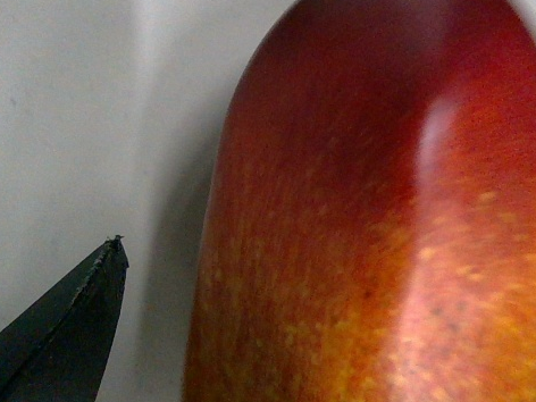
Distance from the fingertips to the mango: 45 mm.
